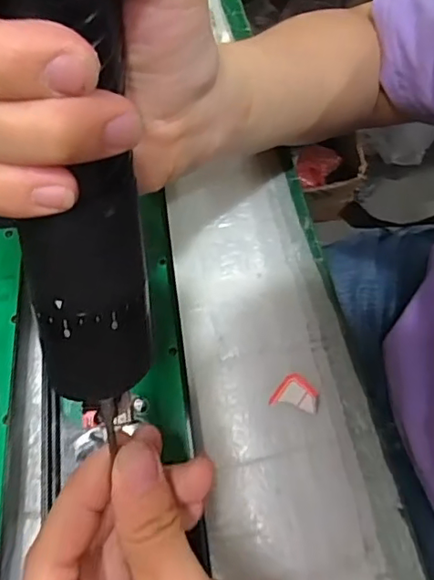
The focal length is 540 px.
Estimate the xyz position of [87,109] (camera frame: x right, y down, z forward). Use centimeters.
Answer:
(-3.0, -4.2, 11.9)

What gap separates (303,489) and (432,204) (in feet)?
3.271

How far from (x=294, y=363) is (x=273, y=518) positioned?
0.064 m

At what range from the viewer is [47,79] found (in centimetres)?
11.1

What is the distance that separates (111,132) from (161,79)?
0.030 meters

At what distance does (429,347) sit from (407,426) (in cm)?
5.9

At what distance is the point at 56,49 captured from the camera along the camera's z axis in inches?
4.23

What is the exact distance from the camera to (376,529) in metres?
0.274

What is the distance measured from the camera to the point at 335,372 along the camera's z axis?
29.1 cm

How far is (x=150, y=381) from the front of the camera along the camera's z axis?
271 millimetres

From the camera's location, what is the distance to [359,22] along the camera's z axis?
0.304 metres

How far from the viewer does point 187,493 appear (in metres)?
0.219

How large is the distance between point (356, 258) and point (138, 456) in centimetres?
34.6

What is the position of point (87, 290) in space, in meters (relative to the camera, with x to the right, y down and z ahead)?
(-0.036, -0.002, 0.153)

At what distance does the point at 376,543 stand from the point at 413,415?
0.544ft

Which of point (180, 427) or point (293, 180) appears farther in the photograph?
point (293, 180)

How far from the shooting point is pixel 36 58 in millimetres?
106

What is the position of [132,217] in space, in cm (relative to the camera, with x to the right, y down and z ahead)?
(-2.4, -2.2, 15.3)

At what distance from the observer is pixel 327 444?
0.920 ft

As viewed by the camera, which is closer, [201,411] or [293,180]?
[201,411]
